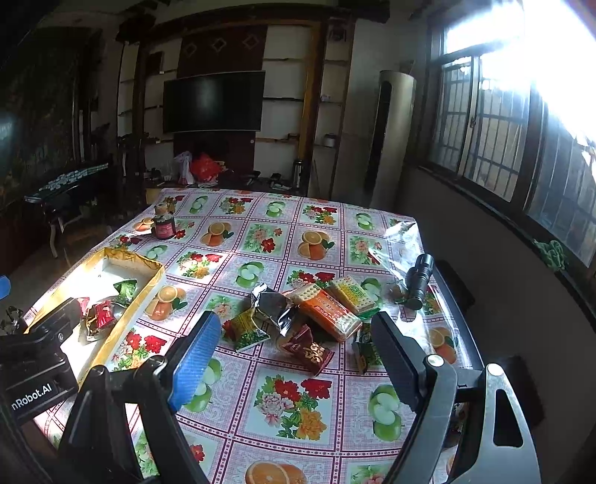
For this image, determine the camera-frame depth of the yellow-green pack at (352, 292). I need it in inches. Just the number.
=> 15.8
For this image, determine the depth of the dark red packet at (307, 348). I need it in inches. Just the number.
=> 11.1
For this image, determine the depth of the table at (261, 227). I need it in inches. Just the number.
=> 22.2
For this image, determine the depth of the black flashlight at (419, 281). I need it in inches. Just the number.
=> 16.6
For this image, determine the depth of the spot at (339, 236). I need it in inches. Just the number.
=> 21.5
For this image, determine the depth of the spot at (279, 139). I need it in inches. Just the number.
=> 87.7
